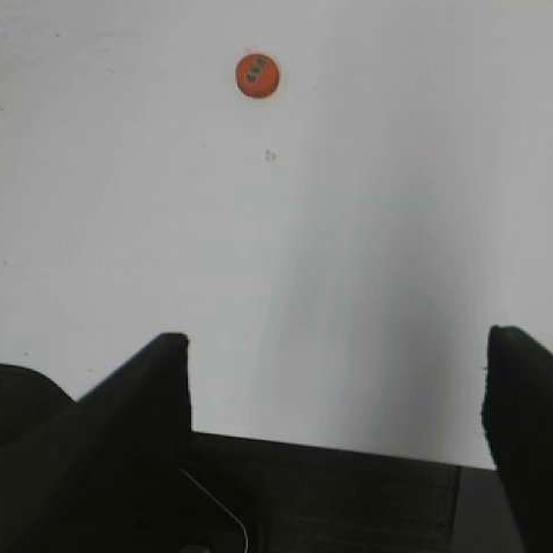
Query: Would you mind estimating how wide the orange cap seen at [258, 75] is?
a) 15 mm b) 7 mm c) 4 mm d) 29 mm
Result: d)
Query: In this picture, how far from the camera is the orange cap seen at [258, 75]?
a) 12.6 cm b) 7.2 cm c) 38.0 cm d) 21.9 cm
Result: c)
